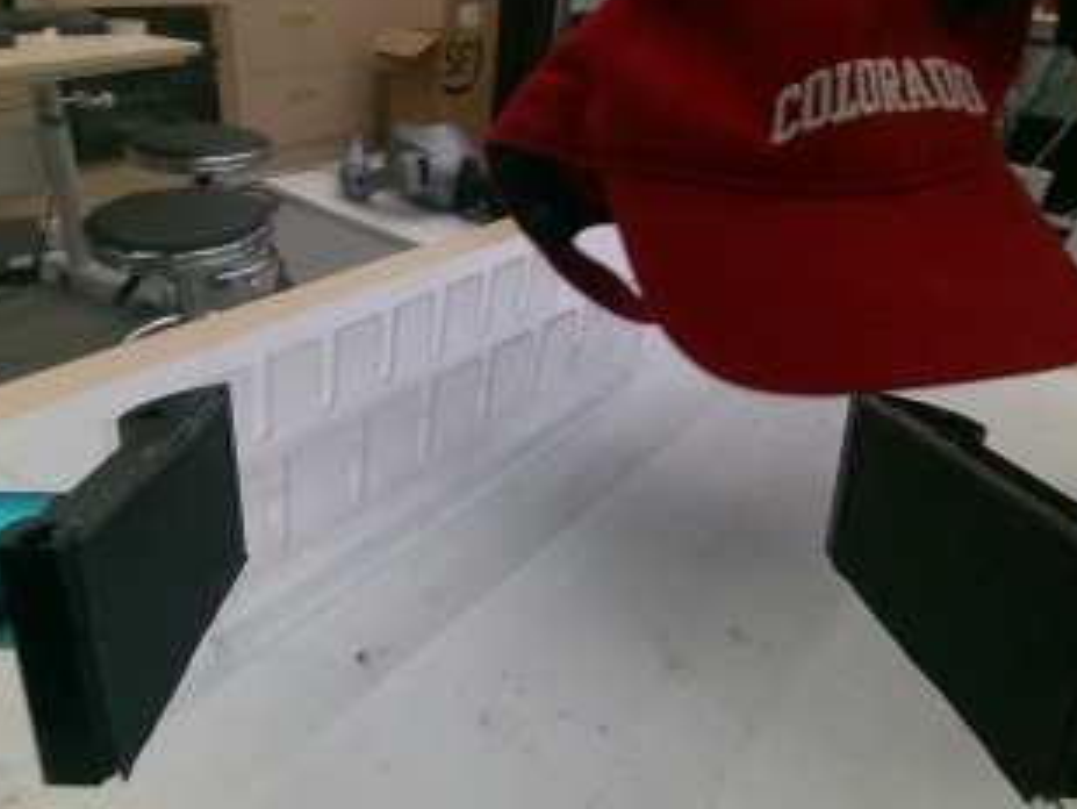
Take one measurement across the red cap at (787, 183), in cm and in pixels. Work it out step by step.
Actual size ≈ 19.7 cm
Opposite edges: (496, 183), (1019, 183)
Size in the image = 1019 − 496 = 523 px
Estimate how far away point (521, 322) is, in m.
0.467
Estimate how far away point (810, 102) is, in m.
0.255
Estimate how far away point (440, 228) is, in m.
2.544
